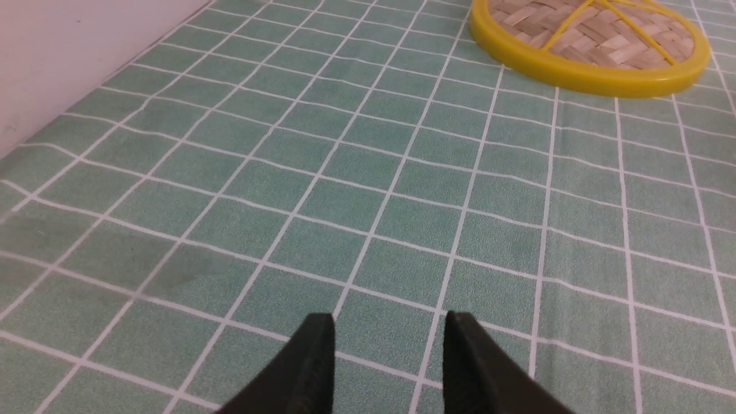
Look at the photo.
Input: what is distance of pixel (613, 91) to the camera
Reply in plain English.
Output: Maybe 43.8 cm.
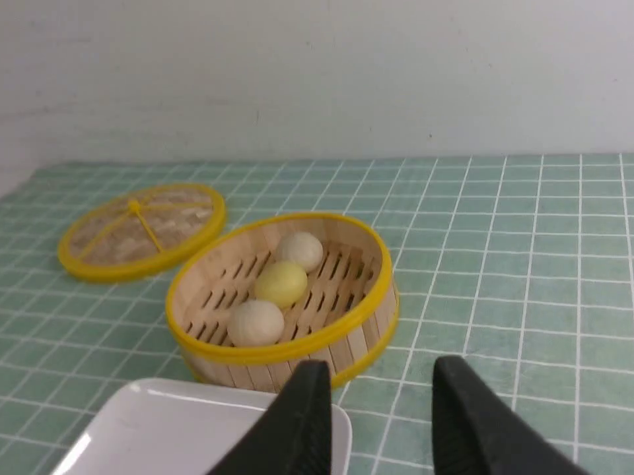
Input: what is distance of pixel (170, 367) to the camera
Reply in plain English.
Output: Maybe 60.4 cm.
